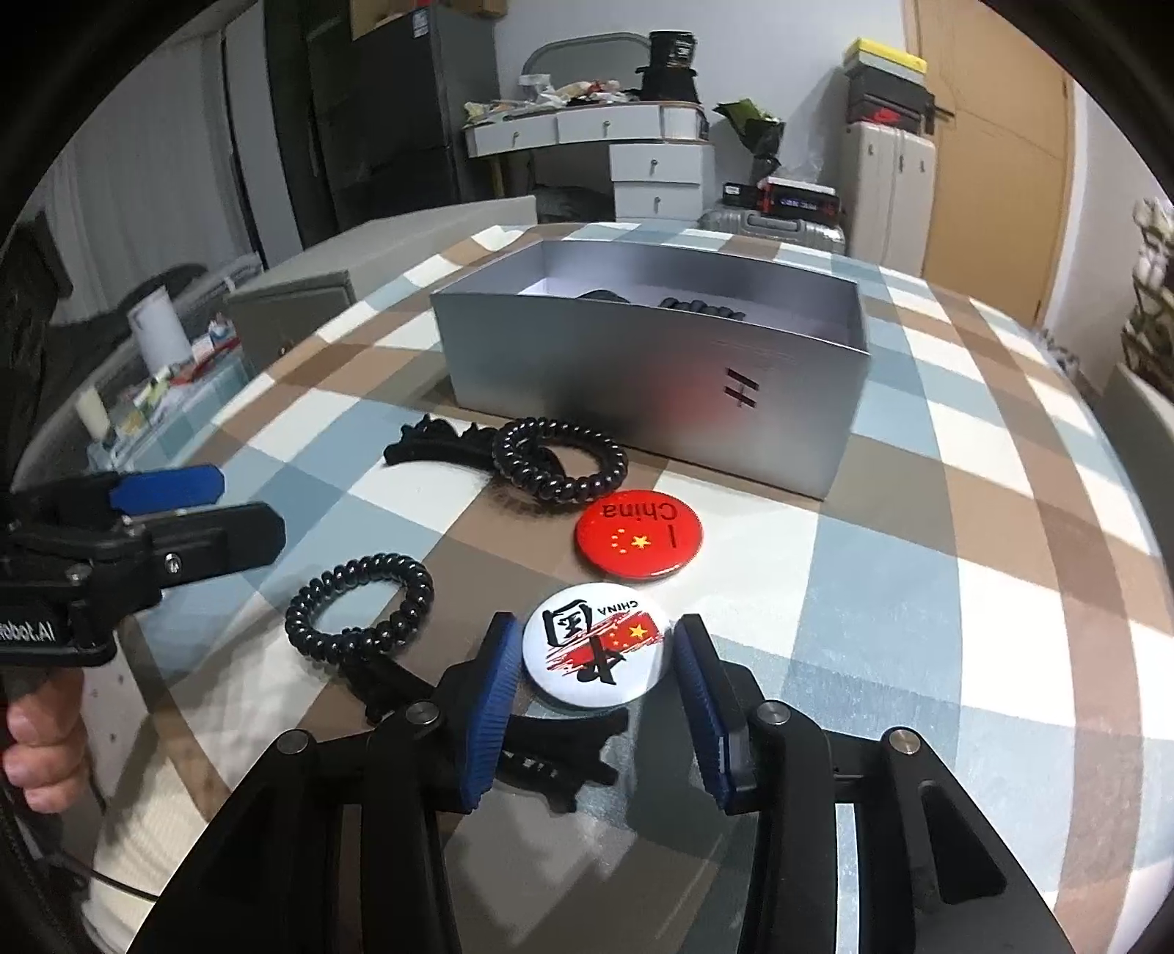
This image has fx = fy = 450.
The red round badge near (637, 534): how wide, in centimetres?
4.2

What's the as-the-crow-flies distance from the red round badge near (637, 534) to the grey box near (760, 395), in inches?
2.5

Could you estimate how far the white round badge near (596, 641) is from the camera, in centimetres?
12.1

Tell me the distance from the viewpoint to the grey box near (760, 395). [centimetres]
14.6

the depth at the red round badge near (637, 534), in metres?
0.148

